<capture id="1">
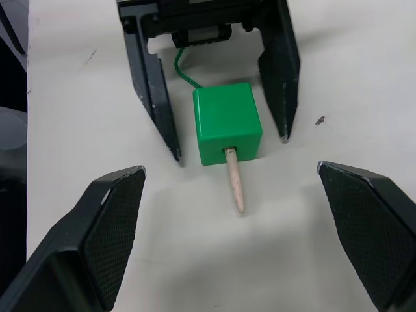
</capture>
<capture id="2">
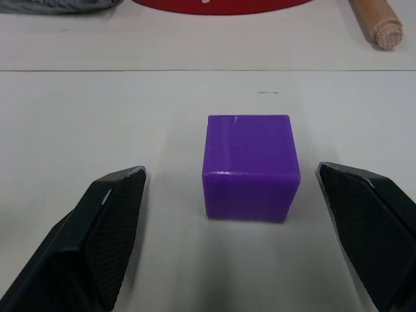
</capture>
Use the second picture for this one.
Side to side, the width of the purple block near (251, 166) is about three centimetres.
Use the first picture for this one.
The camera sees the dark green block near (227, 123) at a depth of eleven centimetres.
